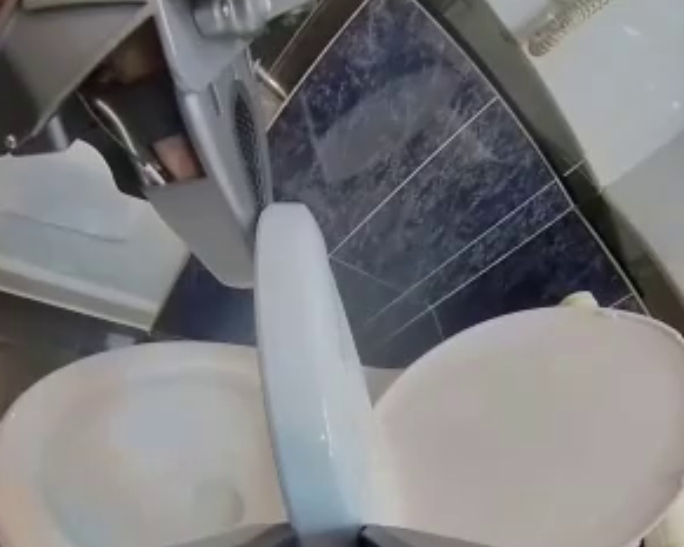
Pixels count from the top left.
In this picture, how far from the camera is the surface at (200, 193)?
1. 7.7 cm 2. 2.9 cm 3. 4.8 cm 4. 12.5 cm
4
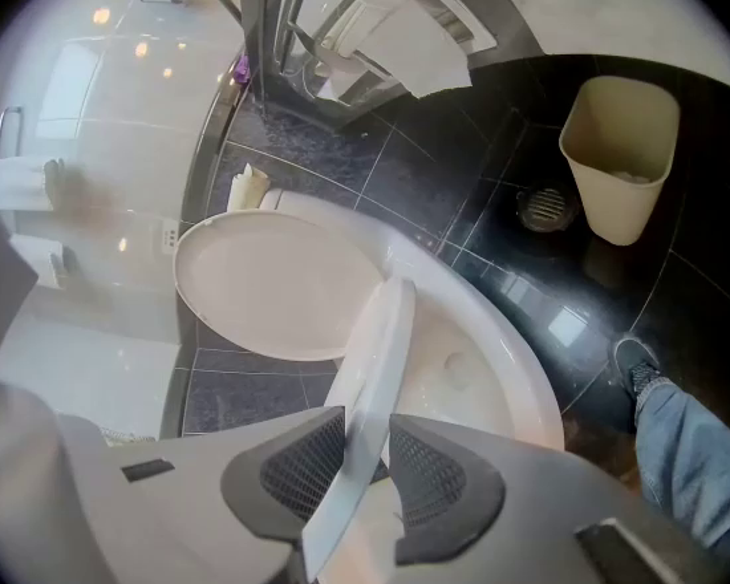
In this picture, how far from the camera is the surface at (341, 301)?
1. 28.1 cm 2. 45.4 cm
2
